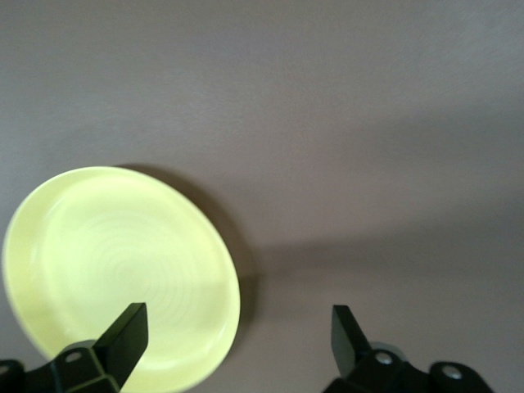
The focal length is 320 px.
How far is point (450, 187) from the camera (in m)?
0.20
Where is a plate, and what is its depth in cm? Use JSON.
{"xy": [124, 274], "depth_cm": 24.4}
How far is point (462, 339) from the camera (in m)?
0.22
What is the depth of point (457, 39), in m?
0.18
